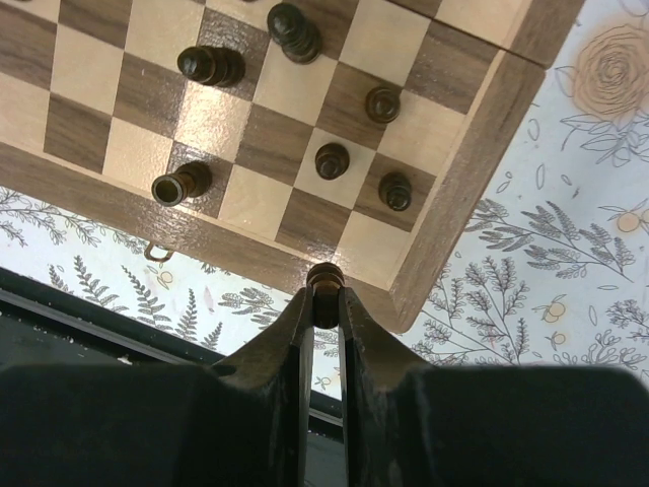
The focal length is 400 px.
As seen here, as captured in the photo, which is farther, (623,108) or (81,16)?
(623,108)

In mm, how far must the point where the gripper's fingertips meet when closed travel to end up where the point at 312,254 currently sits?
57

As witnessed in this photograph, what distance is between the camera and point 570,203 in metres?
0.211

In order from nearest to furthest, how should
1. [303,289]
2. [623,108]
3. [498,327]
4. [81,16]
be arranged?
[303,289] < [81,16] < [623,108] < [498,327]

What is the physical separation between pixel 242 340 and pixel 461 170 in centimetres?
16.5

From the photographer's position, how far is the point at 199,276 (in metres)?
0.239

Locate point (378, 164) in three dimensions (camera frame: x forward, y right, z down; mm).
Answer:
(186, 23, -39)

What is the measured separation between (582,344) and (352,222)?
0.163 metres

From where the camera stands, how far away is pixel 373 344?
0.091 m

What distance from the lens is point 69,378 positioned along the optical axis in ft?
0.109

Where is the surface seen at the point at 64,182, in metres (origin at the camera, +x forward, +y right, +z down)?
(0.200, -0.134, -0.033)

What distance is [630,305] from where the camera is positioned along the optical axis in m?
0.227

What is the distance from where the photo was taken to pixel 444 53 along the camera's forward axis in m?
0.168

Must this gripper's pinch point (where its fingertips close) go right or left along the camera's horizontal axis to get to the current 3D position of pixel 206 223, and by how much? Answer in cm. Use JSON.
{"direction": "left", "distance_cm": 6.0}

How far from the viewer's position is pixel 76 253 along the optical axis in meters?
0.240

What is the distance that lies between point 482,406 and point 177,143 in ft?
0.621

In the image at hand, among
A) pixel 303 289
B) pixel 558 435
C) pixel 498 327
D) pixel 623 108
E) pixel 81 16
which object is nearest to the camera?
pixel 558 435

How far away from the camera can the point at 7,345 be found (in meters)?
0.262

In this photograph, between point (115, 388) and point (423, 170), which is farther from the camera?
point (423, 170)

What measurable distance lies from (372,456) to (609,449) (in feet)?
0.125

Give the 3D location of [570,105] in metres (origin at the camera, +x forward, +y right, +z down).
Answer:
(0.195, 0.120, -0.071)

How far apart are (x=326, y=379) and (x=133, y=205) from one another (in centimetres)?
15.6

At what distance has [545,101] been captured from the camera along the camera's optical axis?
0.640 ft

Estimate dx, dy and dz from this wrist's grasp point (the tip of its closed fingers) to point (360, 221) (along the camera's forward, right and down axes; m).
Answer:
(0.047, 0.017, -0.032)

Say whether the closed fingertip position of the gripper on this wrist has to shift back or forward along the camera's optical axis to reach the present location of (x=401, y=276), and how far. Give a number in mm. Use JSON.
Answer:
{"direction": "forward", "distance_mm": 55}

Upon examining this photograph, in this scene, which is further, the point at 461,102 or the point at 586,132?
the point at 586,132

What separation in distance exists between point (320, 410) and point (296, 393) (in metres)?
0.205
